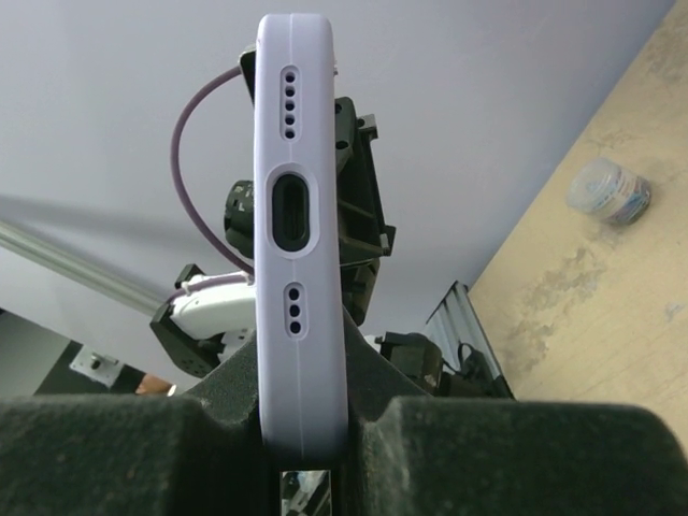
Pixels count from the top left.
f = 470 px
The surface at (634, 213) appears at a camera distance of 19.2 inches.
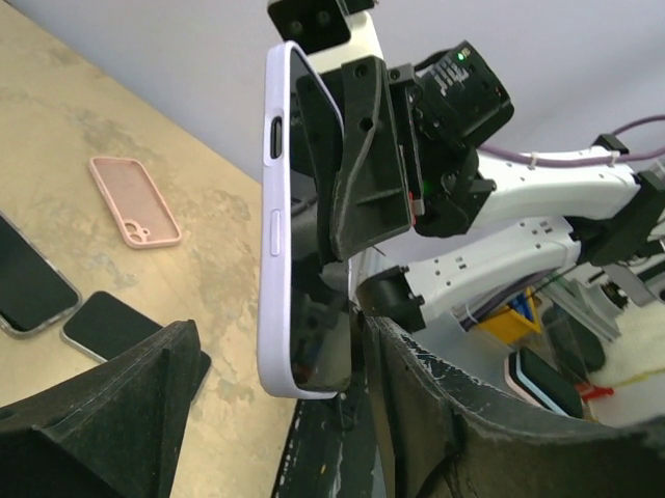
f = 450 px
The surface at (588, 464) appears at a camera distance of 1.7 inches.
